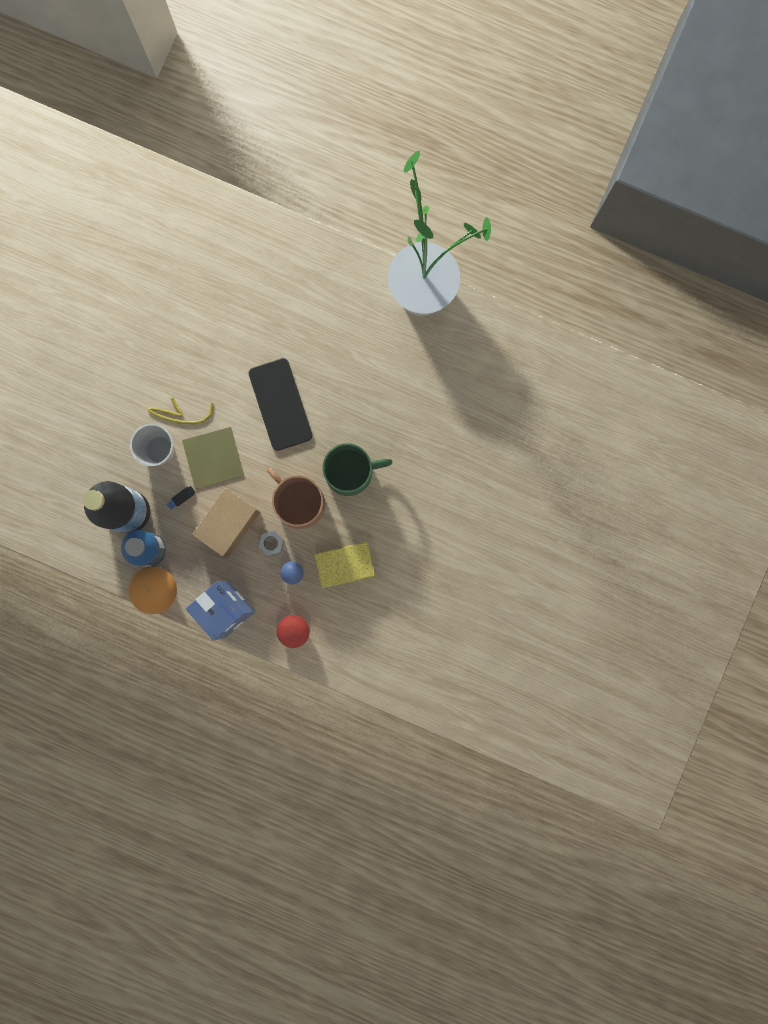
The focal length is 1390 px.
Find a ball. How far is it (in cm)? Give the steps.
Position in the image: (293, 631)
Edges: (277, 631), (309, 631)
Size in pixels = 309 - 277 = 32 px
Physical size: about 5.4 cm
Distance = focal length * physical size / size in pixels = 1390 * 5.4 / 32 = 234.6 cm
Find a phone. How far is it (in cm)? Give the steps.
Position in the image: (280, 404)
Edges: (266, 363), (293, 445)
Size in pixels = sqrt((293 - 266)^2 + (445 - 363)^2) = 86 px
Physical size: about 15.3 cm
Distance = focal length * physical size / size in pixels = 1390 * 15.3 / 86 = 247.3 cm
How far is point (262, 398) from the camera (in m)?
2.43
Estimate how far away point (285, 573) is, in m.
2.38
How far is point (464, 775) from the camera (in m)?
3.34
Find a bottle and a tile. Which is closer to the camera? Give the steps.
Bottle: pixel (116, 507), depth: about 220.7 cm
Tile: pixel (213, 457), depth: about 243.1 cm
Depths: 220.7 < 243.1
Answer: bottle
